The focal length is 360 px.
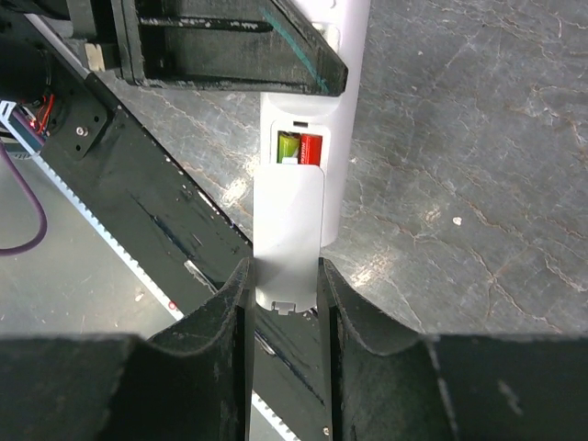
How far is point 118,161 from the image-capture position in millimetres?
374

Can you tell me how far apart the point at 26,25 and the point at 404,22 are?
37.9cm

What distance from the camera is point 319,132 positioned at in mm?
163

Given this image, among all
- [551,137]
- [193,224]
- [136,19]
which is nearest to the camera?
[136,19]

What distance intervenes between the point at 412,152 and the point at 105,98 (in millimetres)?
307

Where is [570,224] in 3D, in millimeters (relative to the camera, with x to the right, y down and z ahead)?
(211, 3, 269)

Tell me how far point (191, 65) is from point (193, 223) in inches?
9.13

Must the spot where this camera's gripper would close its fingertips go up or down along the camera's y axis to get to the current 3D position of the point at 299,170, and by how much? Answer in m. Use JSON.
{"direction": "up", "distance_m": 0.037}

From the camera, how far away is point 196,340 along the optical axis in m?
0.069

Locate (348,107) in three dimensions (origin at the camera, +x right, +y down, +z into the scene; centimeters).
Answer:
(2.5, -5.1, 16.0)

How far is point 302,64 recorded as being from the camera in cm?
14.1

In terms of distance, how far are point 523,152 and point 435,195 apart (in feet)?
0.227

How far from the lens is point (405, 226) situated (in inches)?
12.01

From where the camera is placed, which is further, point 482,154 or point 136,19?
point 482,154

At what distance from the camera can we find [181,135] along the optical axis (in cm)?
35.0

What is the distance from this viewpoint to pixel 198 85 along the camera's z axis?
0.143 metres

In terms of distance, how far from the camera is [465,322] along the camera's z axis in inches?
12.03

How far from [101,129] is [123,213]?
0.090 metres

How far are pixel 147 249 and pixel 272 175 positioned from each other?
0.295 meters

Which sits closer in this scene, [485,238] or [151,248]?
[485,238]

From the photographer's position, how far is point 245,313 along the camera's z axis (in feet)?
0.310

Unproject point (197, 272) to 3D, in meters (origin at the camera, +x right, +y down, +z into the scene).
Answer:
(-0.098, 0.053, 0.370)

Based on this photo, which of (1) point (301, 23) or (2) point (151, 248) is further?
(2) point (151, 248)

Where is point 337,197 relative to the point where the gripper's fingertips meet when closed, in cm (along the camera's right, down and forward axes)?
(2.6, -3.0, 3.7)

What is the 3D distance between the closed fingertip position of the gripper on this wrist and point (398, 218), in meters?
0.182

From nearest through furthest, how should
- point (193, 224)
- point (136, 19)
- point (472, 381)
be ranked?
1. point (472, 381)
2. point (136, 19)
3. point (193, 224)

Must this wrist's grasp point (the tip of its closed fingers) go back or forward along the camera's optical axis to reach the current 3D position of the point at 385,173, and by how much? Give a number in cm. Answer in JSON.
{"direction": "forward", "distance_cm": 15.2}
